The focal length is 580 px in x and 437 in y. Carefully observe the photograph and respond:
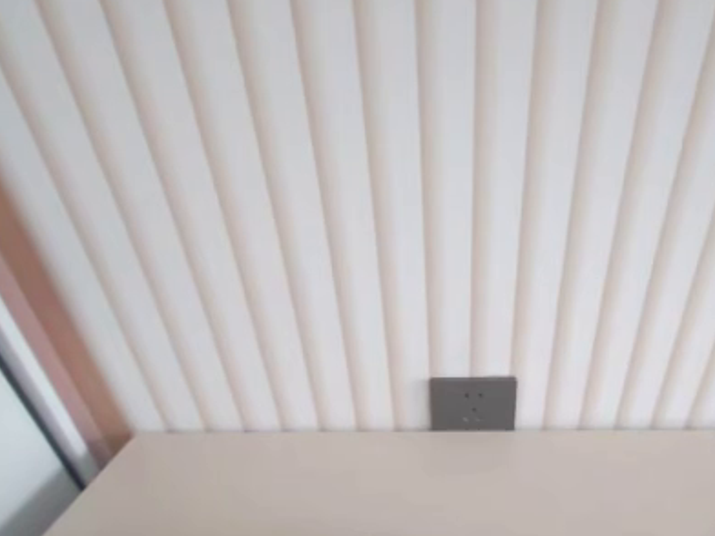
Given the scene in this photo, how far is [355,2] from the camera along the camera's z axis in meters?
1.043

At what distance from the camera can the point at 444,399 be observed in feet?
1.819

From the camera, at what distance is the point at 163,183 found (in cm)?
124.9

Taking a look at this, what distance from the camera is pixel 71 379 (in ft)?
1.966

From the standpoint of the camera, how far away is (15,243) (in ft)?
1.772

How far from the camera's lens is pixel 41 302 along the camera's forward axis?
1.847 feet

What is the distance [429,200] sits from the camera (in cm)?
46.8

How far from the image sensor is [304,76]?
1.099 metres

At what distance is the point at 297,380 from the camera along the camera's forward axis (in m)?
1.396
